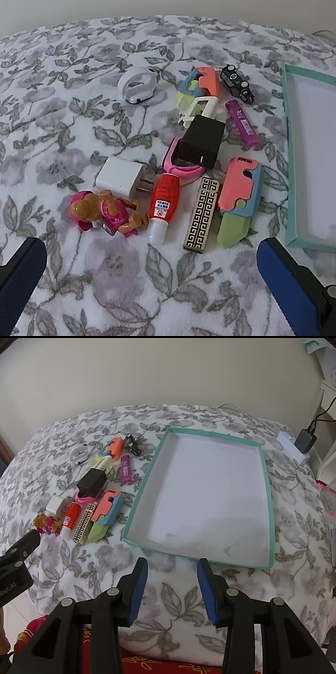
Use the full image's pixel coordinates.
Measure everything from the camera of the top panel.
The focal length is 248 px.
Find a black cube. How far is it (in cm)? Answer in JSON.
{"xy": [200, 143], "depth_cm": 25.7}
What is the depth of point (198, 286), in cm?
21.6
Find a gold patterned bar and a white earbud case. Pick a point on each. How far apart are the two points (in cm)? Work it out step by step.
Gold patterned bar: at (201, 214), depth ≈ 24.4 cm
White earbud case: at (137, 87), depth ≈ 36.6 cm
Difference in the image plane ≈ 18.4 cm
Depth difference = 36.6 - 24.4 = 12.2 cm
Distance = √(difference in the image plane² + depth difference²) = √(18.4² + 12.2²) = 22.1 cm
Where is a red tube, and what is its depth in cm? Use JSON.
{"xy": [163, 208], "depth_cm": 24.8}
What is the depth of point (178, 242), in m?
0.245
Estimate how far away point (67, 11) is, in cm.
62.6
